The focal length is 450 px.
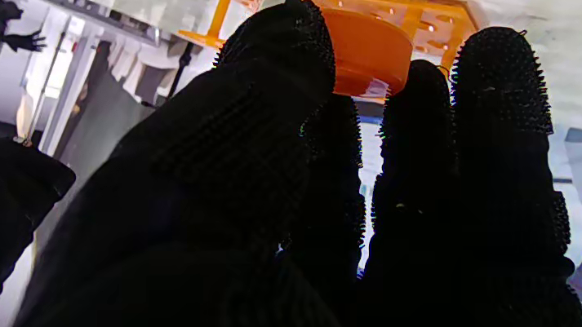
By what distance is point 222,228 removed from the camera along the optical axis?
2.66 inches

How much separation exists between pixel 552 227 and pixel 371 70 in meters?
0.055

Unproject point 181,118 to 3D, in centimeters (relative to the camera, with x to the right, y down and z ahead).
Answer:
(-1.8, -0.8, 7.3)

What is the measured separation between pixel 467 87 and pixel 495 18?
0.173m

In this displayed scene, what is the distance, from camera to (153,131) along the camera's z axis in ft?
0.235

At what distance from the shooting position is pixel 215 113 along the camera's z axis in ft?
0.242

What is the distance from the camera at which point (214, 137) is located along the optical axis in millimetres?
72

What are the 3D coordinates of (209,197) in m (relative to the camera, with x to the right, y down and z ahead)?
(-0.012, 0.005, 0.068)

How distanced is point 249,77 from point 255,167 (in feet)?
0.058

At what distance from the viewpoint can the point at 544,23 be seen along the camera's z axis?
22.7 centimetres

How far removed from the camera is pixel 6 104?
421.5 centimetres

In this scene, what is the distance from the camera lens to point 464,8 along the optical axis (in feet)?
0.803

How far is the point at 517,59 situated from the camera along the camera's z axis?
3.79 inches

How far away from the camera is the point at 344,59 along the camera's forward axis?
11.1 cm

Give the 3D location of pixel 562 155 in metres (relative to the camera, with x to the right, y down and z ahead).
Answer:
(0.372, -0.012, 0.603)

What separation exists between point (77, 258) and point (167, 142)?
2.0 centimetres

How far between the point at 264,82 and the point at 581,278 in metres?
0.606

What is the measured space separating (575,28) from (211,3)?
1.127 feet
